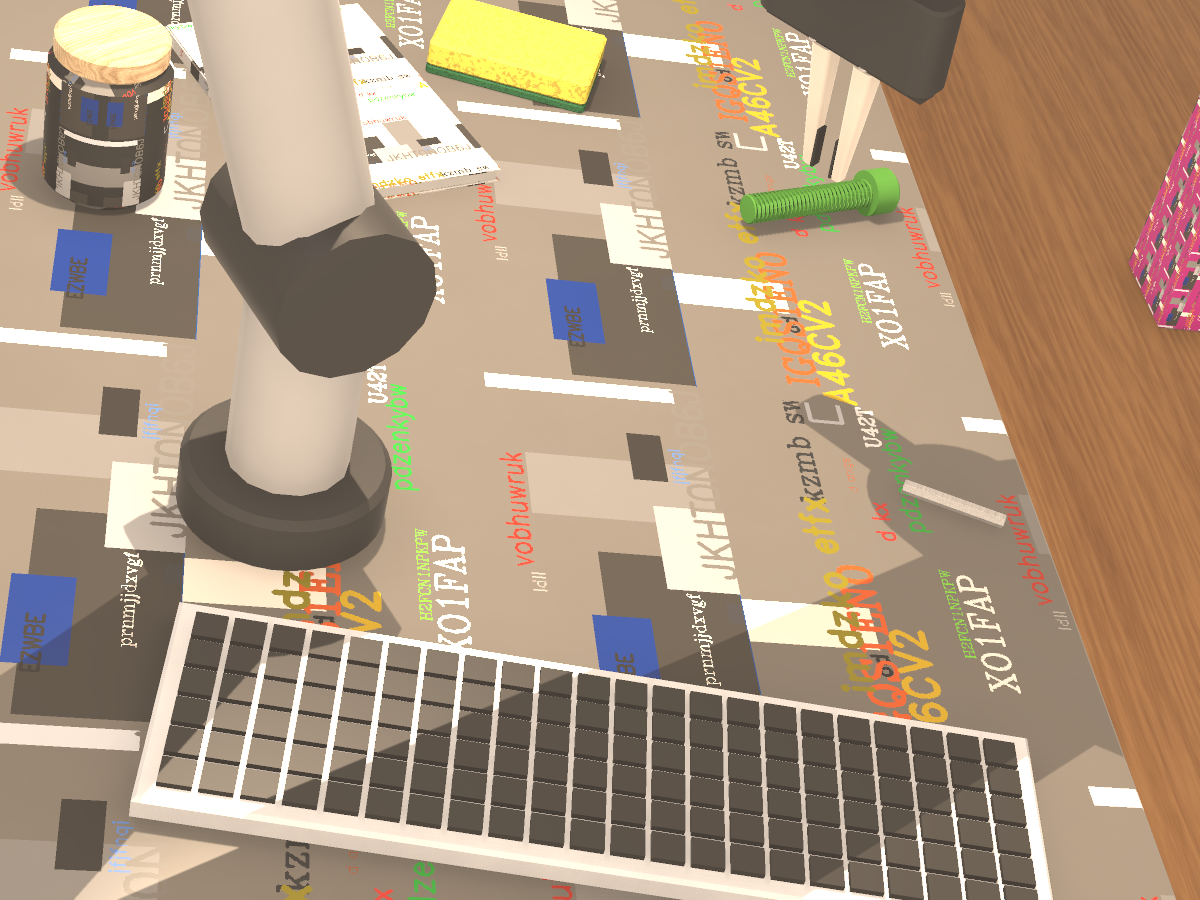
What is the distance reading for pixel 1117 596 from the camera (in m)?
2.274

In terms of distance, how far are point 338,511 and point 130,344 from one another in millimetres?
202

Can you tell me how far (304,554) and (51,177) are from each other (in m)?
0.349

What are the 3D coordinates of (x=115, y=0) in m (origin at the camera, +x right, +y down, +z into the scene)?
(-0.332, -0.308, 1.558)

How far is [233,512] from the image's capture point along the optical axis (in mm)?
1145

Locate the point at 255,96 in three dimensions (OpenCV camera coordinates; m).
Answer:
(-0.150, -0.154, 0.990)

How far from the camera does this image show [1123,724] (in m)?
2.133

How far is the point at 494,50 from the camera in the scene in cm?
156.0

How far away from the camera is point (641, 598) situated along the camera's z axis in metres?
1.205

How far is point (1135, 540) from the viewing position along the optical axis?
2349 millimetres

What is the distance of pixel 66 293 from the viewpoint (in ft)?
4.281

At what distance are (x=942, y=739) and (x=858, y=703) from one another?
5.2cm

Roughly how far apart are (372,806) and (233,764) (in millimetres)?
67

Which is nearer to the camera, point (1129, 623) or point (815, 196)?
point (815, 196)

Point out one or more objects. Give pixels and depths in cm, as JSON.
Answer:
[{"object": "keyboard", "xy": [576, 771], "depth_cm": 107.9}, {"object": "jar", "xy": [107, 107], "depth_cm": 132.0}]

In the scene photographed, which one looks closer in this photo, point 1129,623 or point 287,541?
point 287,541

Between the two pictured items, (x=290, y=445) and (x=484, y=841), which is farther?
(x=290, y=445)

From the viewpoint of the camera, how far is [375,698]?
1.093 meters
